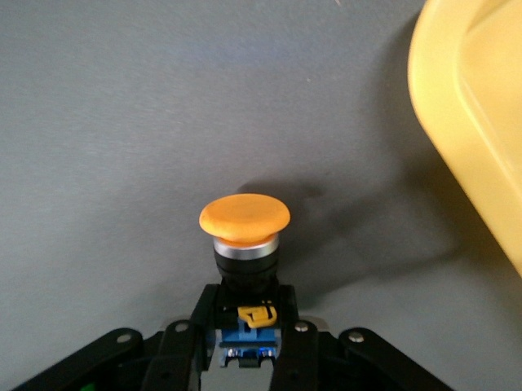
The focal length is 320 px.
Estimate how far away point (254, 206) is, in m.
0.139
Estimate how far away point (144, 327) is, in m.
0.202
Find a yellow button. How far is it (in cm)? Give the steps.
Position in the image: (241, 219)
Endpoints: (199, 219), (289, 219)
Span in pixels = 289 - 199 = 90 px
True span ≈ 3.8 cm
Depth = focal length * true span / span in pixels = 320 * 3.8 / 90 = 13.5 cm
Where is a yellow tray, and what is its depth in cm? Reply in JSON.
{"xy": [470, 107], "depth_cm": 10.3}
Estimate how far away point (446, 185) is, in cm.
14.3
